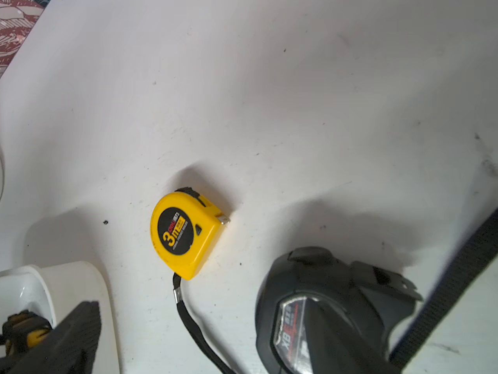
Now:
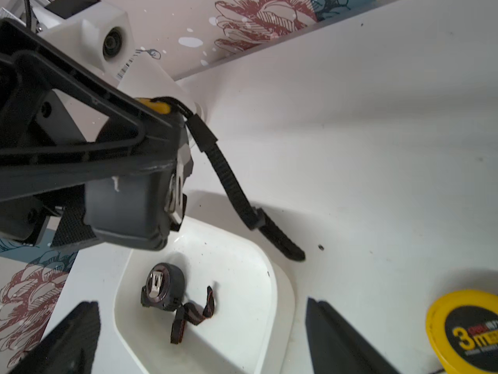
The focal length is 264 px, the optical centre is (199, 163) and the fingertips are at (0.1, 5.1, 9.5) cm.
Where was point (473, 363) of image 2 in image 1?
[177, 253]
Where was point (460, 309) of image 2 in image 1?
[161, 216]
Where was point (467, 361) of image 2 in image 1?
[175, 254]
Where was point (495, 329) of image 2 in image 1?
[177, 219]
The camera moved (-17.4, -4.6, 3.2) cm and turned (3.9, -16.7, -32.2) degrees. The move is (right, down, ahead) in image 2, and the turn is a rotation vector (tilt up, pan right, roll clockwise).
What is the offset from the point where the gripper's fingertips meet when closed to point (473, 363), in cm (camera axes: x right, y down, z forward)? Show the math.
Match in image 1: (177, 253)
Lens distortion: small
Without the rotation = (177, 253) rotated by (-3.9, 16.7, 32.2) degrees = (200, 267)
Parallax in x = 200 - 473 = -273 px
Pixels from centre = 200 - 199 = 1 px
Depth = (focal length · move right - pixels from centre · move ahead) / parallax = (264 · (-17.4) - 1 · 3.2) / (-273) = (-4593.6 - 3.2) / (-273) = -4596.8 / (-273) = 16.8 cm
Right of the camera ≈ 17.5 cm
Down from the camera ≈ 11.9 cm
Offset = (right, down, depth) - fingertips = (17.5, 11.9, 16.8) - (0.1, 5.1, 9.5) = (17.4, 6.8, 7.3) cm
Between the fingers? no
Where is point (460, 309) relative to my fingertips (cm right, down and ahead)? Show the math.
Match in image 1: (161, 216)
Lens distortion: small
Without the rotation = (161, 216) rotated by (-3.9, 16.7, 32.2) degrees = (207, 226)
Parallax in x = 207 - 460 = -253 px
Pixels from centre = 207 - 199 = 8 px
Depth = (focal length · move right - pixels from centre · move ahead) / parallax = (264 · (-17.4) - 8 · 3.2) / (-253) = (-4593.6 - 25.6) / (-253) = -4619.2 / (-253) = 18.3 cm
Right of the camera ≈ 18.2 cm
Down from the camera ≈ 9.4 cm
Offset = (right, down, depth) - fingertips = (18.2, 9.4, 18.3) - (0.1, 5.1, 9.5) = (18.1, 4.3, 8.8) cm
Between the fingers? no
